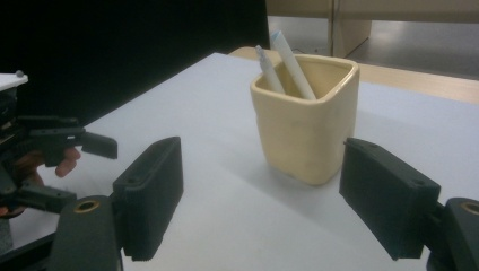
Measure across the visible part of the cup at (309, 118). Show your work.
True size ≈ 9.8 cm
Endpoints: (257, 113), (354, 124)
Size in pixels = √((354 − 257)² + (124 − 113)²) = 98 px
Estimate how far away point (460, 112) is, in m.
0.303
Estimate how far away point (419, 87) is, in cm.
39.0
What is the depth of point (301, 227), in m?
0.235
